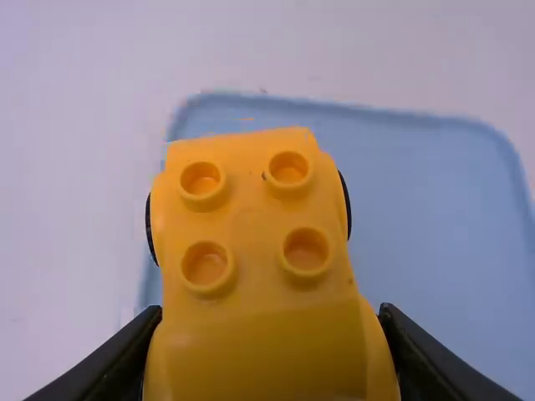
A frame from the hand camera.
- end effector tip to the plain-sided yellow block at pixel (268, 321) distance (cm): 2.8
